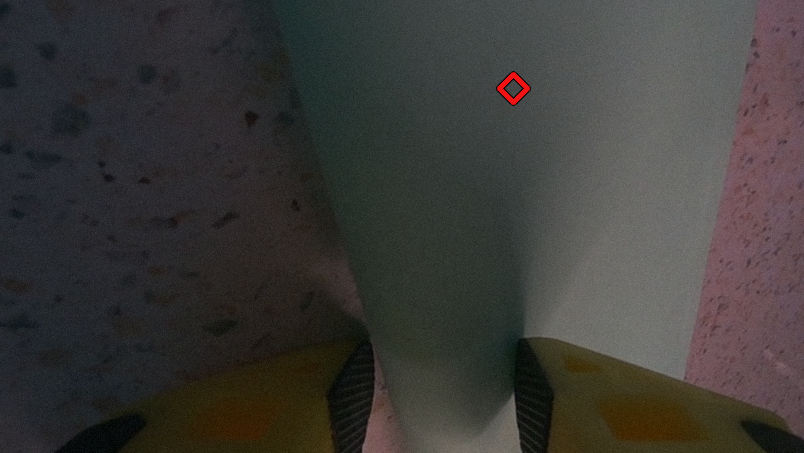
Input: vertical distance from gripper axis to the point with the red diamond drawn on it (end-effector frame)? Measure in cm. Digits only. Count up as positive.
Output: 4.7
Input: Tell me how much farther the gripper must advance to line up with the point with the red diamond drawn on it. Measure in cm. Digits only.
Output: 1.1
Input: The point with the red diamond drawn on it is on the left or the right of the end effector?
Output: right
